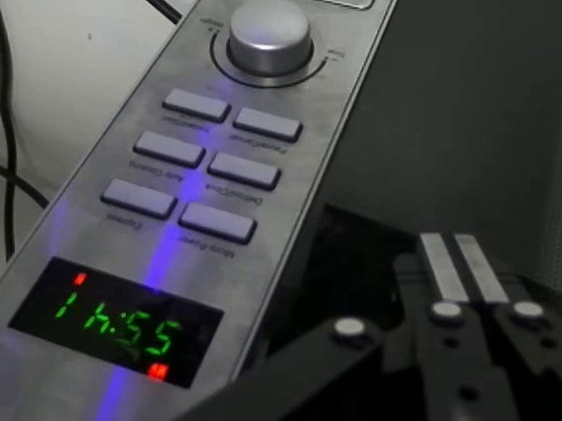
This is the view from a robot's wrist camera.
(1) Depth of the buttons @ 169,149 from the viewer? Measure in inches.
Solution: 9.0 inches
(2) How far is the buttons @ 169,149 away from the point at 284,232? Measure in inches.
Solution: 2.0 inches
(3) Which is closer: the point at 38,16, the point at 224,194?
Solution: the point at 224,194
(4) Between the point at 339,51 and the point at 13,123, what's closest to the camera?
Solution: the point at 339,51
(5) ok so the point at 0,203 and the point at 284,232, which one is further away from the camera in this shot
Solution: the point at 0,203
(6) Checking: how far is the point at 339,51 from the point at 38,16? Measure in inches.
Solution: 9.9 inches
